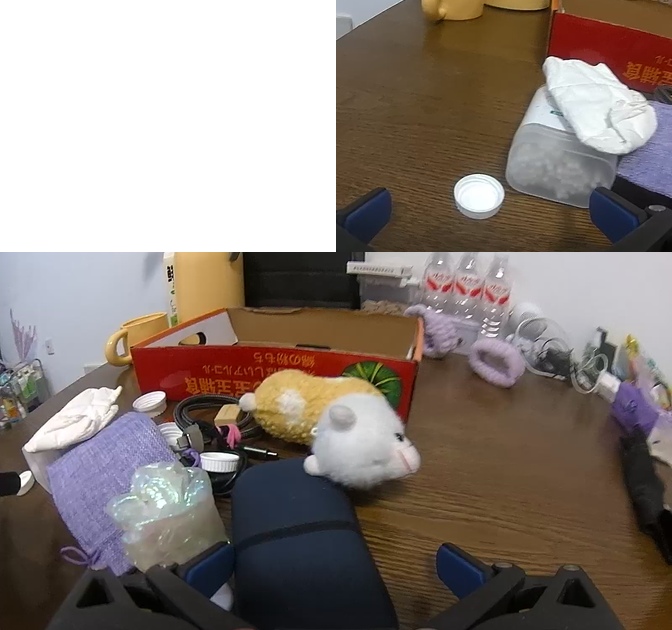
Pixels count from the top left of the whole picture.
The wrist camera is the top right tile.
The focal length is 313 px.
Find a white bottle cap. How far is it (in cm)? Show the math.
Pixel: (479, 196)
Edges: (453, 197), (505, 197)
Apparent span = 505 - 453 = 52 px
True span ~ 3.0 cm
Depth = focal length * true span / apparent span = 313 * 3.0 / 52 = 18.1 cm
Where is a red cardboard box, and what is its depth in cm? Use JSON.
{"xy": [660, 48], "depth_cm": 28.1}
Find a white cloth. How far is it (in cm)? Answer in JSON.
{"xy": [597, 102], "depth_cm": 18.9}
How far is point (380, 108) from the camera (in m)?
0.260
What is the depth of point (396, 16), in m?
0.460
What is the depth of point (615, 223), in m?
0.109
